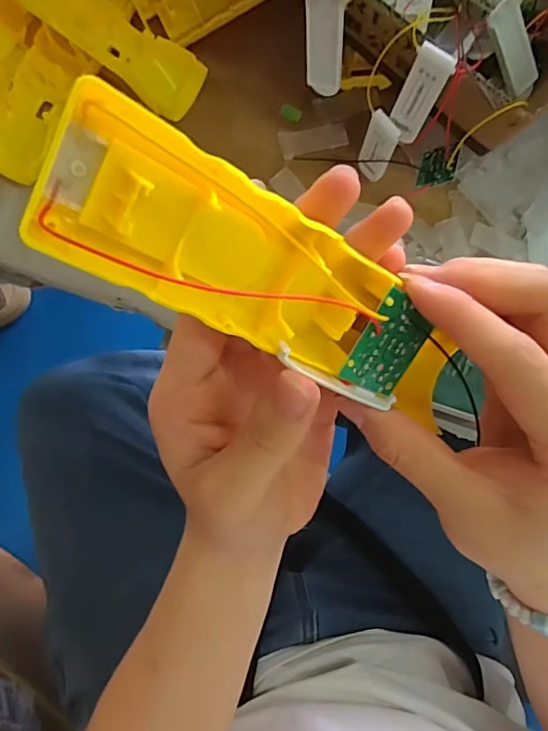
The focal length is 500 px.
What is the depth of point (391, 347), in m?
0.169
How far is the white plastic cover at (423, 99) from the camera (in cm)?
27.7
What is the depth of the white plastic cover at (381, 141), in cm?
32.1
